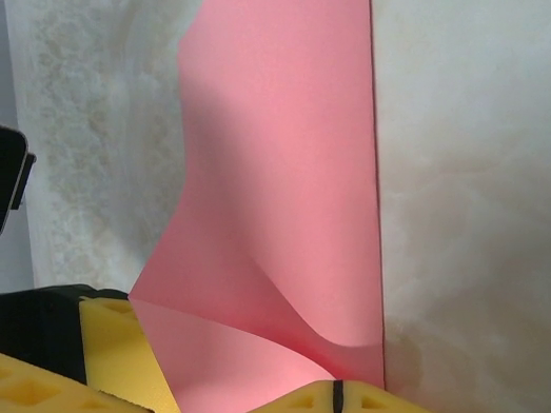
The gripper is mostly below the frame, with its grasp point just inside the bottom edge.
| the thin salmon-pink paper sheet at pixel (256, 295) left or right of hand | left |
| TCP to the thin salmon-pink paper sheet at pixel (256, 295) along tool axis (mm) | 42 |
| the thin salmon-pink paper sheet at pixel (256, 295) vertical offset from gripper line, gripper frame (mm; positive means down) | -2 |
